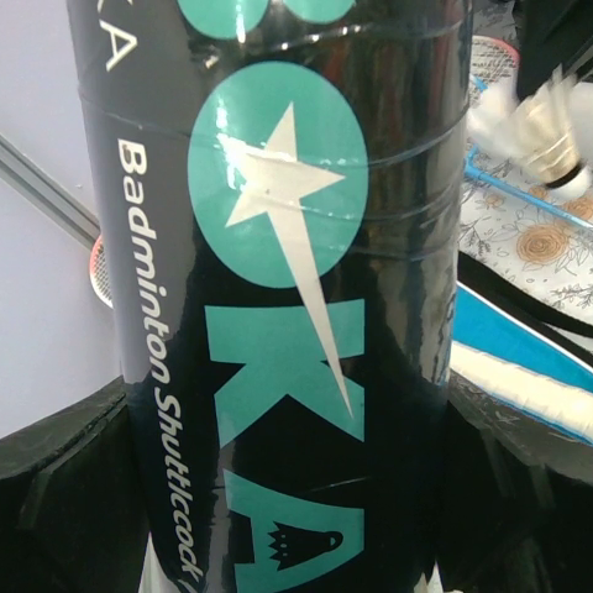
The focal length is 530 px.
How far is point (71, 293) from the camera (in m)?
0.667
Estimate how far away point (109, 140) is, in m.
0.074
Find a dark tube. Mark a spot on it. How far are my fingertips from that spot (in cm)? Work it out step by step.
Where the fingertips would meet: at (299, 369), depth ~ 14.9 cm
Dark tube: at (273, 110), depth ~ 6.5 cm
Forward = object depth - fingertip depth = 6.5 - 14.9 = -8.4 cm
Right of the fingertips ~ -0.2 cm
Down from the fingertips ~ -4.2 cm
Distance = sqrt(forward**2 + right**2 + down**2) = sqrt((-8.4)**2 + (-0.2)**2 + (-4.2)**2) = 9.4 cm
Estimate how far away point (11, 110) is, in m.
0.630
